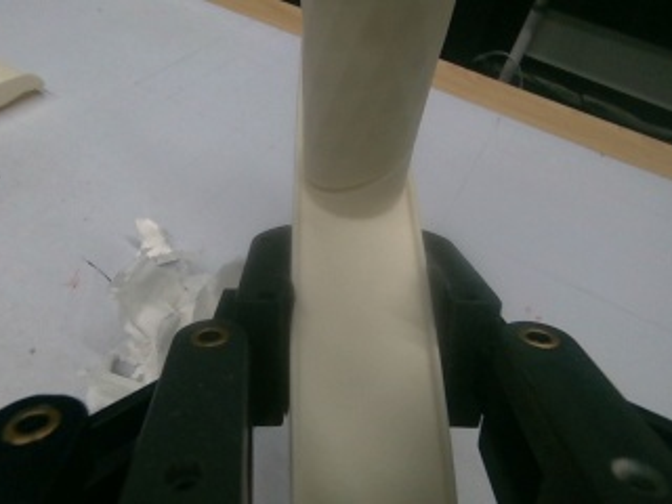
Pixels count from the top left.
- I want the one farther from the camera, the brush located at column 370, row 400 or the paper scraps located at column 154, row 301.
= paper scraps
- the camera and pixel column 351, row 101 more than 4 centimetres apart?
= Yes
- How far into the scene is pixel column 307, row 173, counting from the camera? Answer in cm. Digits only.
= 10.2
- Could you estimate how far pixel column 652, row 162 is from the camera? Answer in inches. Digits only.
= 15.5
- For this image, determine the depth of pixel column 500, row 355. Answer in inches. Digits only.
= 2.8
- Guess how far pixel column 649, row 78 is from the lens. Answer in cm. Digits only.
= 141.8
